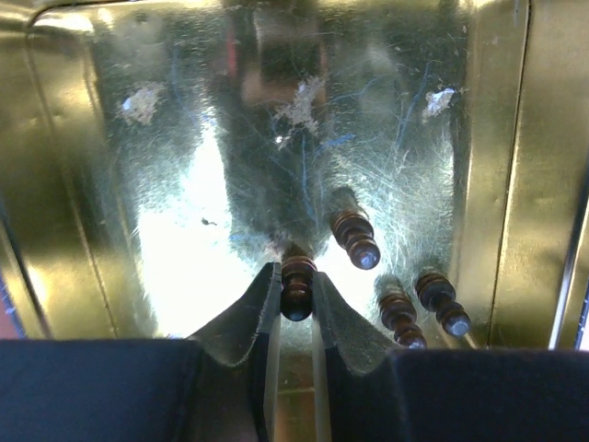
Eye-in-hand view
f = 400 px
Input: For the surface at <109, 196> and the surface at <20, 32>, whose distance to the camera is larger?
Output: The surface at <109, 196>
Input: Is the surface at <96, 305> set back farther from the camera than the shiny yellow tray located at <49, 185>? Answer yes or no.
Output: Yes
Input: Taking 3 in as the threshold, is the surface at <535, 132> beyond it from the camera? Answer yes or no.
Output: Yes
Input: Please report the distance between the lens and the surface at <562, 133>.
Output: Approx. 4.9 in
Input: How much is the distance from the surface at <562, 133> to the shiny yellow tray located at <49, 185>?
Output: Approx. 6.7 in
